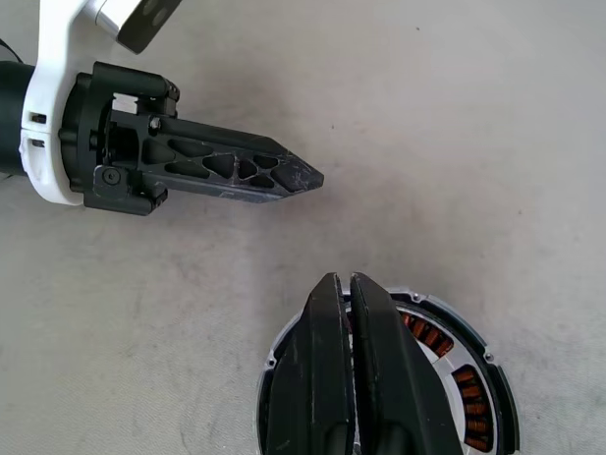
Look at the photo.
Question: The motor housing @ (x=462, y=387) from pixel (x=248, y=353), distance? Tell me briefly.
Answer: Best guess: 86 mm.

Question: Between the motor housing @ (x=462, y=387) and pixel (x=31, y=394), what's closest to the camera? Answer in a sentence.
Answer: I'd say the motor housing @ (x=462, y=387).

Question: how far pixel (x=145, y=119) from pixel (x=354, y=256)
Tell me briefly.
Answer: Looks like 109 mm.

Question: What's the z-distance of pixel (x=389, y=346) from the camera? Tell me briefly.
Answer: Looks like 71 mm.

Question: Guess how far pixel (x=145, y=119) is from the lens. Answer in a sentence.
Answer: It's roughly 150 mm from the lens.

